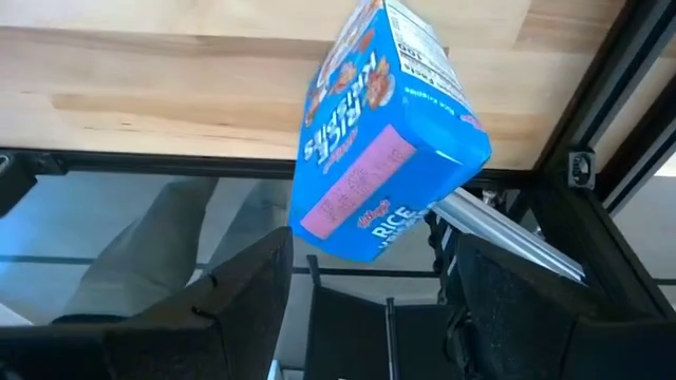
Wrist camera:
The planar move that aligns the end effector with the blue box @ [386, 132] is 2 mm right and 35 mm up.
The remaining forward travel before the fingers are even with the blue box @ [386, 132] is 10 mm.
